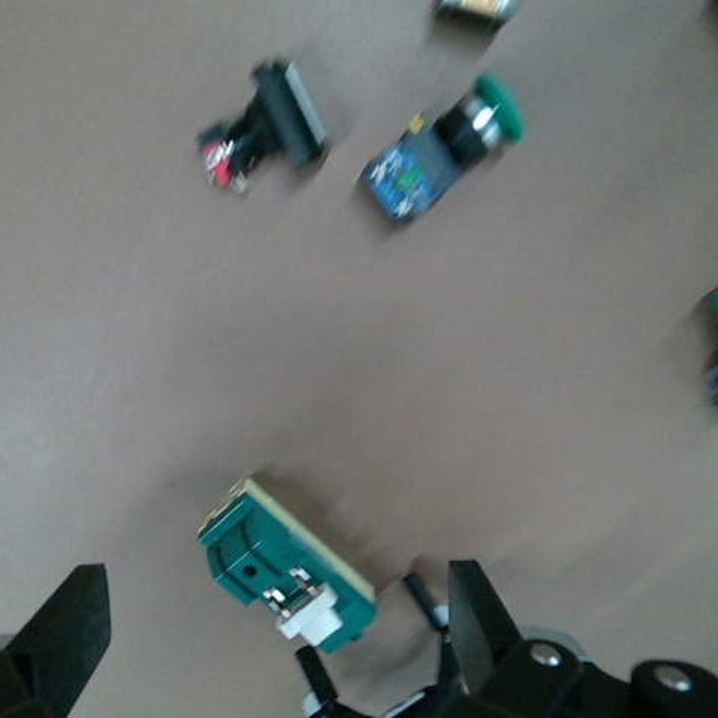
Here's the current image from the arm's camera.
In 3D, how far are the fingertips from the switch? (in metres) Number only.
0.18

